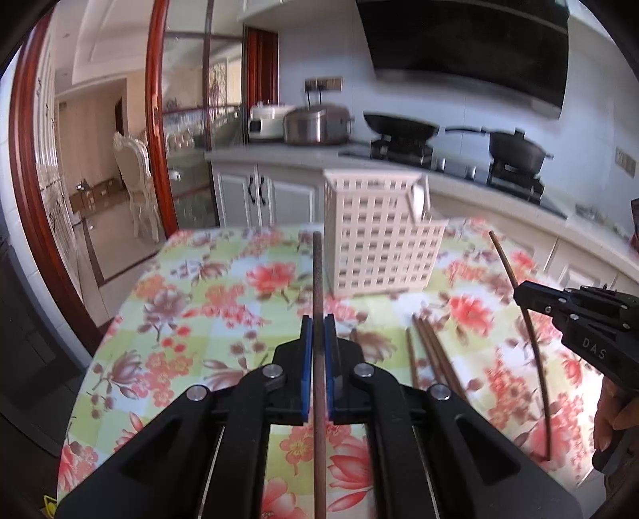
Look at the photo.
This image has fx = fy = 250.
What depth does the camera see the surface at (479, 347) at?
24.1cm
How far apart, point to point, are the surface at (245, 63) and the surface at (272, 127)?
62.4cm
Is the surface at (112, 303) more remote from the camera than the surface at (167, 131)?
yes
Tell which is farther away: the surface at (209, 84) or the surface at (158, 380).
the surface at (209, 84)
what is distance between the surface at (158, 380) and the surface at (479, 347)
37.0cm
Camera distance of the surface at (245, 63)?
116.0cm
